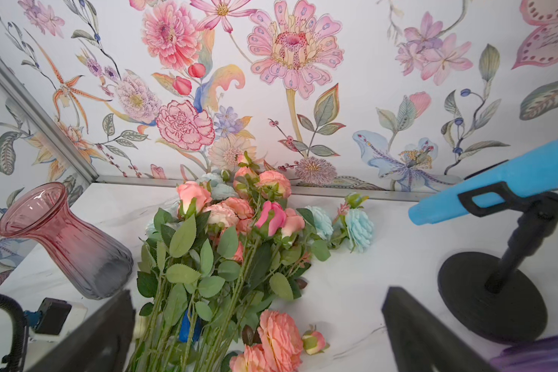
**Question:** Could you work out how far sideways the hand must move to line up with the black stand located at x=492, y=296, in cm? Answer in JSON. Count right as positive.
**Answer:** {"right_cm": 31.3}

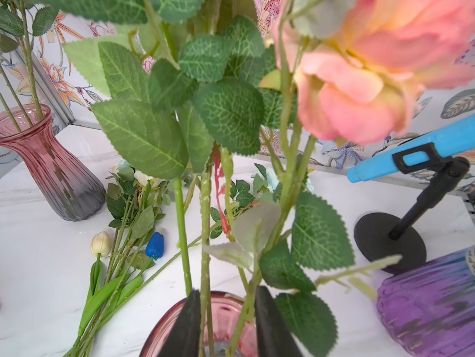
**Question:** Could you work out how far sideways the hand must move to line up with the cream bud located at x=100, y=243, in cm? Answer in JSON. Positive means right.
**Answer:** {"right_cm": -24.5}

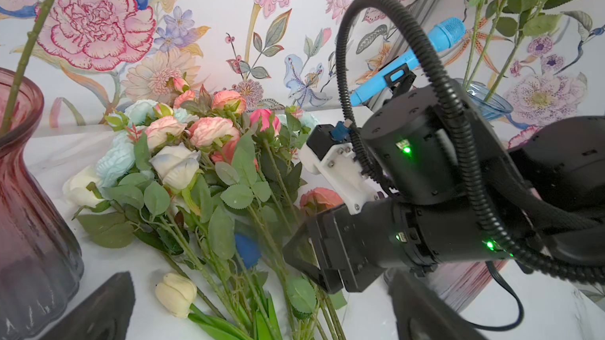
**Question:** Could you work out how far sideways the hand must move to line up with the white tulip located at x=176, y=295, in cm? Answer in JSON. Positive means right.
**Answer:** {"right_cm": -8.9}

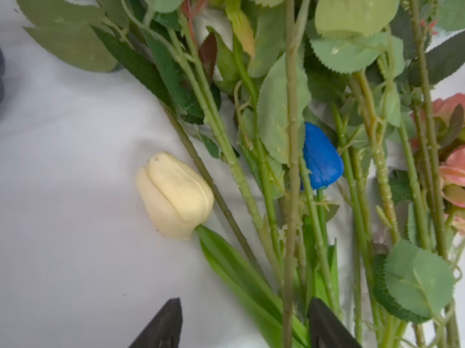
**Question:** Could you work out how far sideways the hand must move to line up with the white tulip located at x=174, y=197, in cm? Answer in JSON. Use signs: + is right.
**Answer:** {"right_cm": -3.3}

